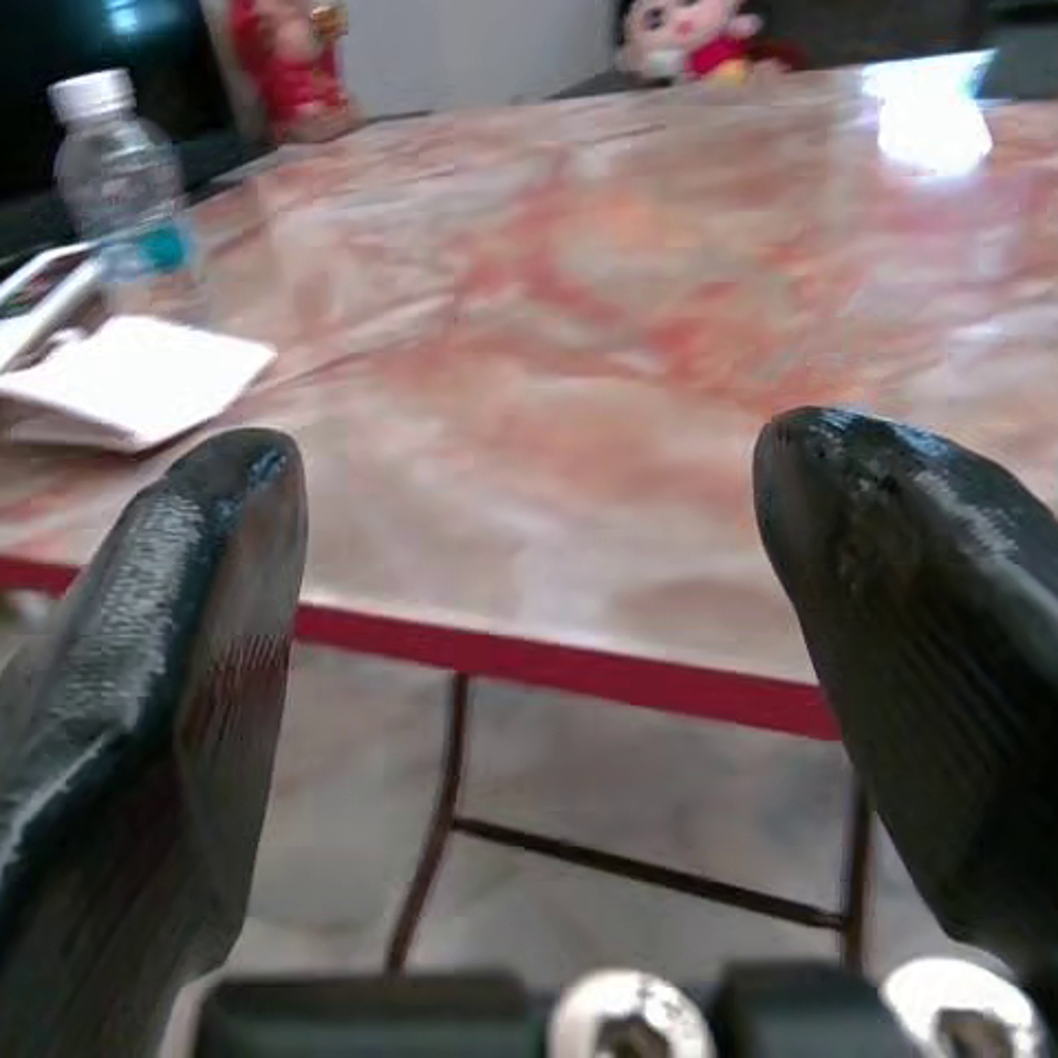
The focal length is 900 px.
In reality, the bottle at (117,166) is 6 centimeters wide.
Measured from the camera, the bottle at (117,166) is 44 centimeters away.
